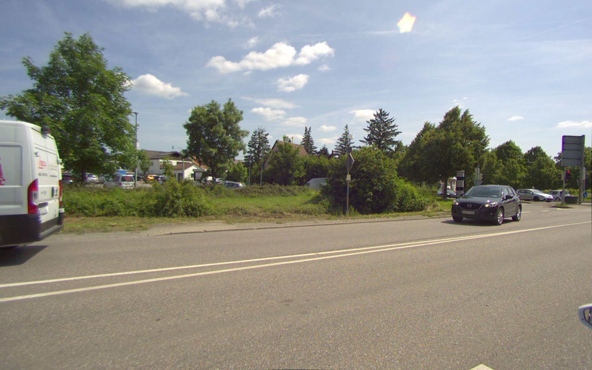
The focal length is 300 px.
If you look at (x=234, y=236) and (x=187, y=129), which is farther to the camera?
(x=187, y=129)

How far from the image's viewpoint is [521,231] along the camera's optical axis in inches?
405

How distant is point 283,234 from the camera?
886 cm

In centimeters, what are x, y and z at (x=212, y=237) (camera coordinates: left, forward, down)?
(230, 817, 129)

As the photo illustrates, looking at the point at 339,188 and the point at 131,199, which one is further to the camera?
the point at 339,188

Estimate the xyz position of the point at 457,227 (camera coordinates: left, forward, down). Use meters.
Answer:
(-5.74, 10.93, 1.40)

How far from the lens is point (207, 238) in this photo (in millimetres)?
8075

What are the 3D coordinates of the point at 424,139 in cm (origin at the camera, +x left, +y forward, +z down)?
(-1347, 3248, -487)

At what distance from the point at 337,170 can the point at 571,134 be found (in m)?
24.9

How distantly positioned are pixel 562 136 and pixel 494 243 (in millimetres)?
29553

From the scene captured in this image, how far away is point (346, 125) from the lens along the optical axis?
7195 centimetres

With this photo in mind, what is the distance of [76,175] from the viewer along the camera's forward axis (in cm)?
565

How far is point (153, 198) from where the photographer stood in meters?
14.0

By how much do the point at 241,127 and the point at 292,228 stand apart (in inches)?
736

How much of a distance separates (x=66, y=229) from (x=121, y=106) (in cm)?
1583

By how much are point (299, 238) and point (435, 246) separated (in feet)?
11.4

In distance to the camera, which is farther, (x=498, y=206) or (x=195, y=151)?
(x=195, y=151)

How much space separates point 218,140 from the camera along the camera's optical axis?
2523 centimetres

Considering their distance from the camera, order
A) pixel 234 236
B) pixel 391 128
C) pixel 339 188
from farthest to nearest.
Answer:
pixel 391 128, pixel 339 188, pixel 234 236

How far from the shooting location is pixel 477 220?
13119mm

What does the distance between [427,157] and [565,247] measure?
31094 mm

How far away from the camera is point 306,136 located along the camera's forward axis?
2828 inches

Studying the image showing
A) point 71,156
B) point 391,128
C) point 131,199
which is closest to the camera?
point 71,156
